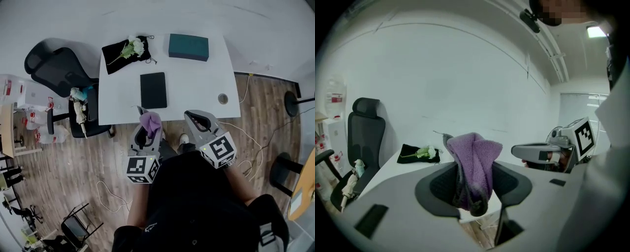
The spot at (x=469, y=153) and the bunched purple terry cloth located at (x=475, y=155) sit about 0.8 centimeters from each other.
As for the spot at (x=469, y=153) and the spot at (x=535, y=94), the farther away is the spot at (x=535, y=94).
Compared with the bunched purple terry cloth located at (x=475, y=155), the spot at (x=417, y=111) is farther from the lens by 45.4 centimeters.
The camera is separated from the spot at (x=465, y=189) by 8.7 centimeters.
